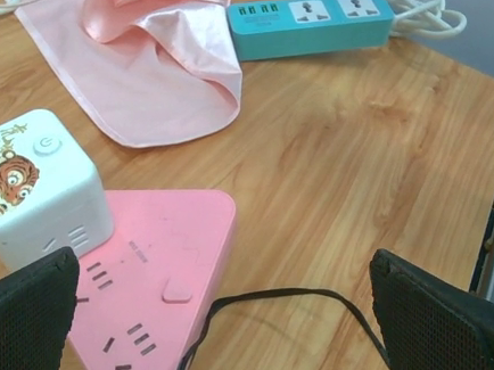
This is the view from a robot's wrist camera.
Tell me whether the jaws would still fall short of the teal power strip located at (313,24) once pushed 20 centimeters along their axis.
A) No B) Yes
B)
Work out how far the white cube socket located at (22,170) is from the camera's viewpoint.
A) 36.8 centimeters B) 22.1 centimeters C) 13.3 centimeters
B)
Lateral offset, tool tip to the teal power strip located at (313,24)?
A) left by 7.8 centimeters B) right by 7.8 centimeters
B)
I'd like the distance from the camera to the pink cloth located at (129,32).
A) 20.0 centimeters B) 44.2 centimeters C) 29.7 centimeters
B)
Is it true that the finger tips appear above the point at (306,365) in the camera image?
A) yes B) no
A)
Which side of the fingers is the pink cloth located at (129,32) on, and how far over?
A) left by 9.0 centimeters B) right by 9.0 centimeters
A)
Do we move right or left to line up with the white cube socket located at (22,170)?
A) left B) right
A)
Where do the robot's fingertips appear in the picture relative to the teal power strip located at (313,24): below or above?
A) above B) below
B)
